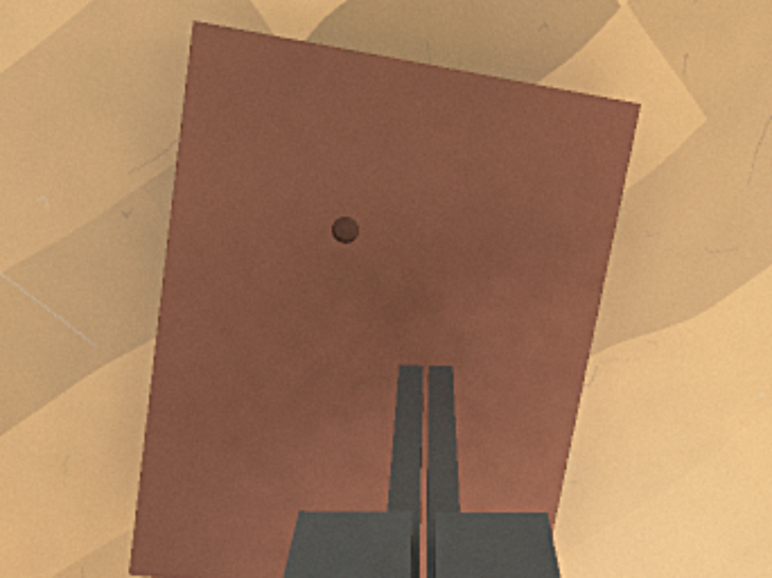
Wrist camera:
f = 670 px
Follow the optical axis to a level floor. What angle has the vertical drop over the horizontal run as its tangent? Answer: about 79 deg
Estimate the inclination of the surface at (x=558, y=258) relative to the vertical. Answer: about 90 deg
